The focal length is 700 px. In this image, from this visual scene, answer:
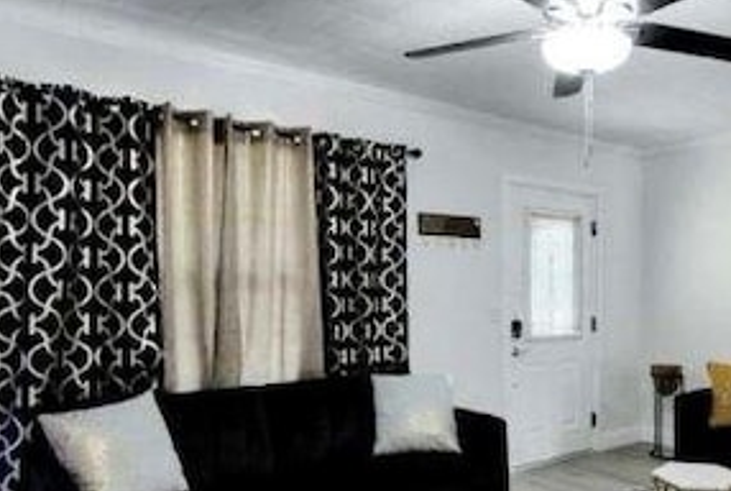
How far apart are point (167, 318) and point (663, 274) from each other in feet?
12.4

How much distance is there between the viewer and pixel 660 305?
5301 millimetres

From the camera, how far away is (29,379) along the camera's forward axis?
3.08 metres

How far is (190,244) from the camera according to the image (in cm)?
351

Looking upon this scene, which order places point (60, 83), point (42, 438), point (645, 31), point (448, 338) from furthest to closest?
point (448, 338) → point (60, 83) → point (42, 438) → point (645, 31)

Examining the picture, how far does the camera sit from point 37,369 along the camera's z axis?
3098mm

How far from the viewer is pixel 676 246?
522cm

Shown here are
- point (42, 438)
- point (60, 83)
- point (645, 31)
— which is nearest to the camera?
point (645, 31)

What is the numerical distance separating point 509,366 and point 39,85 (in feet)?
10.3

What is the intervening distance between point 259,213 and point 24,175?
3.36 feet

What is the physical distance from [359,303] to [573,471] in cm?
199

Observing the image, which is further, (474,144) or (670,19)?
(474,144)

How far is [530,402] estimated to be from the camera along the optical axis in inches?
189

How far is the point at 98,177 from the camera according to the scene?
10.8 feet

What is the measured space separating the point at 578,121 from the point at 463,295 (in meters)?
1.47

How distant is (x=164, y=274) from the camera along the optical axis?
3419 millimetres

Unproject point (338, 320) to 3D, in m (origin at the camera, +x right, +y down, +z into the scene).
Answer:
(-0.12, 0.42, 3.88)

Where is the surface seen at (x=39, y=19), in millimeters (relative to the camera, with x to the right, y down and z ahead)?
(-1348, -952, 3307)

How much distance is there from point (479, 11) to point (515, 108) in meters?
1.56

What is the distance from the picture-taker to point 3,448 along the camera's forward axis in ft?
9.75

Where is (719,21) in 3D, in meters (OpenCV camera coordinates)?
(1.53, -0.96, 2.87)

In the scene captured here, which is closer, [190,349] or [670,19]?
[670,19]

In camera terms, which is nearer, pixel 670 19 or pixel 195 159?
pixel 670 19
